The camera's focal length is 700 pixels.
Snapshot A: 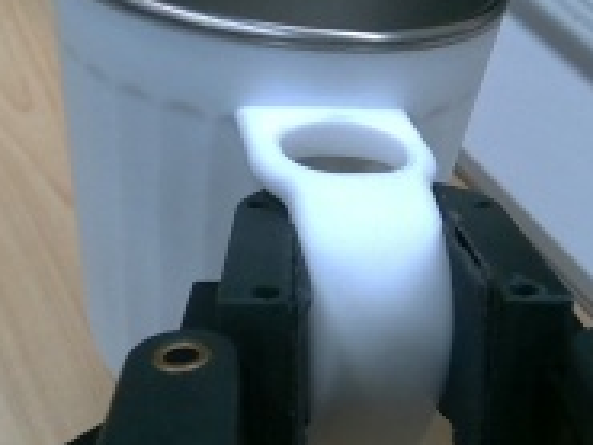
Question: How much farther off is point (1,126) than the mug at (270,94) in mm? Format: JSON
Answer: {"answer_mm": 156}

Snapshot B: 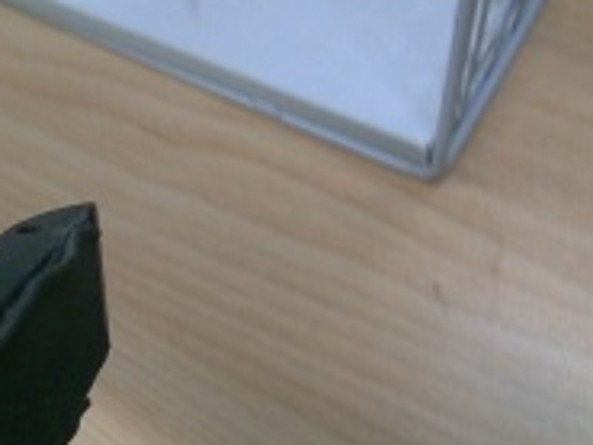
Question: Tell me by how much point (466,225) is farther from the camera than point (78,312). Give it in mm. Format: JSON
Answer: {"answer_mm": 114}

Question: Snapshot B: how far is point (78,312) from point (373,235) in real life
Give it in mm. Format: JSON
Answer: {"answer_mm": 124}

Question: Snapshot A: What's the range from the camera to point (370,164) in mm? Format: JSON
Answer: {"answer_mm": 102}

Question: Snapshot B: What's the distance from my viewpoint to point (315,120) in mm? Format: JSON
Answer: {"answer_mm": 216}

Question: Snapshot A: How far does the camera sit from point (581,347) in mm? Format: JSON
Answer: {"answer_mm": 70}

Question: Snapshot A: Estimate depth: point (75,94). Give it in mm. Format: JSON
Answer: {"answer_mm": 120}

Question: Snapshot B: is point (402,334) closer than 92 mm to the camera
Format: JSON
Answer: {"answer": false}

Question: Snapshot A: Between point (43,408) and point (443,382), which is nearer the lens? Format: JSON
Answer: {"answer": "point (443,382)"}

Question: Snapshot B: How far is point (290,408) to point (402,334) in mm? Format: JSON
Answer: {"answer_mm": 35}

